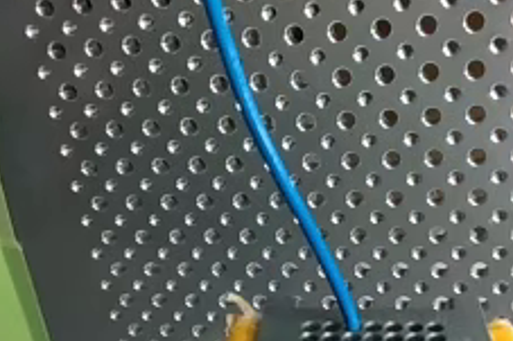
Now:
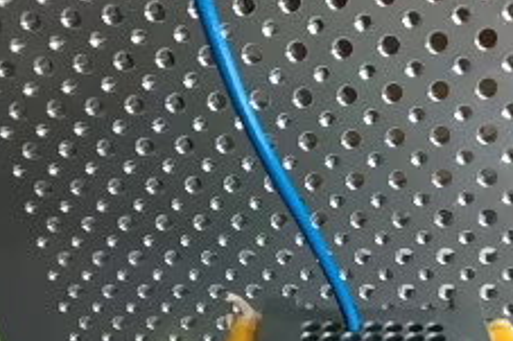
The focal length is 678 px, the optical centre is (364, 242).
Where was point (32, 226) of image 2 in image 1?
[88, 239]
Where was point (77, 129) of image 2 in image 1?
[134, 148]
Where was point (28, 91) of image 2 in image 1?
[88, 112]
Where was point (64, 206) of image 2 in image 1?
[118, 220]
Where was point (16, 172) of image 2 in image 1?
[74, 188]
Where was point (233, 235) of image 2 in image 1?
[277, 249]
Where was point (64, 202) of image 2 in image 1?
[119, 216]
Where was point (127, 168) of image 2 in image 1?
[179, 184]
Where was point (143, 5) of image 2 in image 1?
[199, 34]
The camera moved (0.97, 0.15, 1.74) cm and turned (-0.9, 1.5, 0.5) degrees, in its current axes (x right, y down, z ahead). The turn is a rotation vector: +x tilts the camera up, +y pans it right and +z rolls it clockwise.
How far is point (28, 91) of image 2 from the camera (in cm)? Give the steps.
Same point in image 1: (88, 112)
Lens distortion: small
Without the rotation = (88, 112) rotated by (0.9, -1.5, -0.5) degrees = (65, 102)
Shift in x = 65 - 28 = 37 px
Pixels from centre = 65 - 364 = -299 px
Depth = (focal length × move right - pixels from centre × move ahead) / shift = (678 × 0.97 - (-299) × 1.74) / 37 = (657.66 - (-520.26)) / 37 = 1177.92 / 37 = 31.8 cm
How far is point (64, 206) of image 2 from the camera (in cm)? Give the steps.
Same point in image 1: (118, 220)
Lens distortion: small
Without the rotation = (118, 220) rotated by (0.9, -1.5, -0.5) degrees = (97, 211)
Shift in x = 97 - 64 = 33 px
Pixels from centre = 97 - 364 = -267 px
Depth = (focal length × move right - pixels from centre × move ahead) / shift = (678 × 0.97 - (-267) × 1.74) / 33 = (657.66 - (-464.58)) / 33 = 1122.24 / 33 = 34.0 cm
